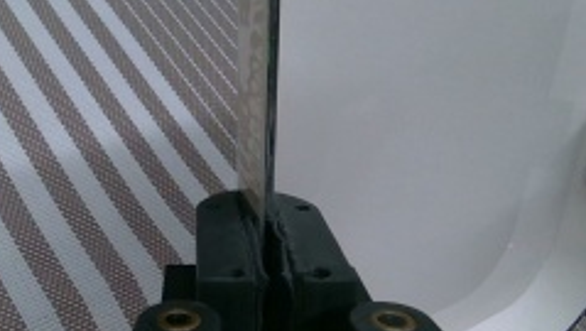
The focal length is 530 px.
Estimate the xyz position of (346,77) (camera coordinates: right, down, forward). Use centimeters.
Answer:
(1.2, -2.1, 13.3)

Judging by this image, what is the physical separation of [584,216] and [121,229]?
172 millimetres

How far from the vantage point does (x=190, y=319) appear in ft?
0.227

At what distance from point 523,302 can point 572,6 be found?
10.1 cm

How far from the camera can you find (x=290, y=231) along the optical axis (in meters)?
0.091

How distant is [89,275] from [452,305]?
0.435ft

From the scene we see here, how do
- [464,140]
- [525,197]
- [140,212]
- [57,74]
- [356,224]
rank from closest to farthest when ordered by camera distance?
[356,224], [464,140], [525,197], [140,212], [57,74]

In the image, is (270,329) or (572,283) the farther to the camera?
(572,283)

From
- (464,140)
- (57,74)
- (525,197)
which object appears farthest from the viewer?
(57,74)

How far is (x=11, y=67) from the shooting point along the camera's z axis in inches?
9.43

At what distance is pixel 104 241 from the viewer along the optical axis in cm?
20.6

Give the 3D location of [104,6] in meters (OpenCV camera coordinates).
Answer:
(-0.109, -0.092, 0.301)

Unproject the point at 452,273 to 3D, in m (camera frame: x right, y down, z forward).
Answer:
(0.053, 0.037, 0.187)

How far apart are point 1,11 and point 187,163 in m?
0.126

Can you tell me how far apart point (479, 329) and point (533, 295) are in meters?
0.025

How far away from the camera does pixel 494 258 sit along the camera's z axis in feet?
0.644

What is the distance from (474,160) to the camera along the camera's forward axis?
7.15 inches

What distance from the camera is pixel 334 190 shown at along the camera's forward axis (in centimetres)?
14.4

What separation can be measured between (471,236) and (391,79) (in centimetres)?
7.2

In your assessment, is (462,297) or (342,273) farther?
(462,297)

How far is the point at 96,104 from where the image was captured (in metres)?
0.251

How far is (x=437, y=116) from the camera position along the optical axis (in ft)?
0.546

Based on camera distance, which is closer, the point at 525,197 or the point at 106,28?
the point at 525,197
